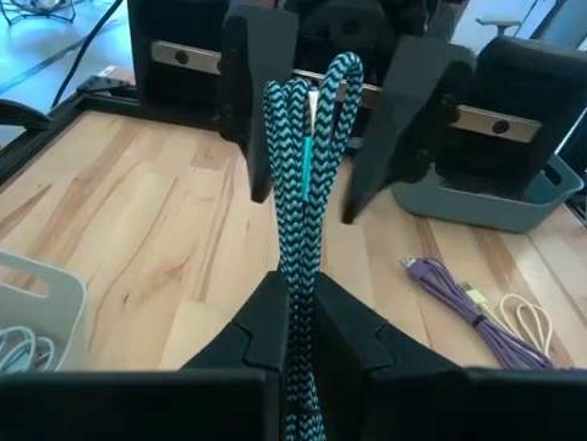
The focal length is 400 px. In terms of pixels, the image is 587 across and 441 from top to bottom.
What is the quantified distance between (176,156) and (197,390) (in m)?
0.52

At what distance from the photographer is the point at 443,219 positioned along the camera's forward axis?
0.52 meters

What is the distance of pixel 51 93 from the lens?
254.3 centimetres

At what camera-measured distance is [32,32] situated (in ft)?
11.09

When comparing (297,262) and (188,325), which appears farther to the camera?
(188,325)

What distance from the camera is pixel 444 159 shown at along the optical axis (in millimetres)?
180

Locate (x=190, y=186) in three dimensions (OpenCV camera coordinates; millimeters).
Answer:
(-126, -41, 473)

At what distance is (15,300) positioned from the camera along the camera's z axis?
0.26m

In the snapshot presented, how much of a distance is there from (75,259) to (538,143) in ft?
1.18

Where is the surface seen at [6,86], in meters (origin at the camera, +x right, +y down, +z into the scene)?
(-1.923, -0.900, 2.492)

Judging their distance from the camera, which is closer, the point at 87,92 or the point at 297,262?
the point at 297,262

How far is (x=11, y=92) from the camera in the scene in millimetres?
2450

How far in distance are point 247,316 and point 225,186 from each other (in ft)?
1.38

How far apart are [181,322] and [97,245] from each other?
12.4 cm

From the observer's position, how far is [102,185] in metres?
0.44

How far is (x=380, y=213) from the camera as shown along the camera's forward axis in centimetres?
50.3

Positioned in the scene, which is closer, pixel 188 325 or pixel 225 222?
pixel 188 325
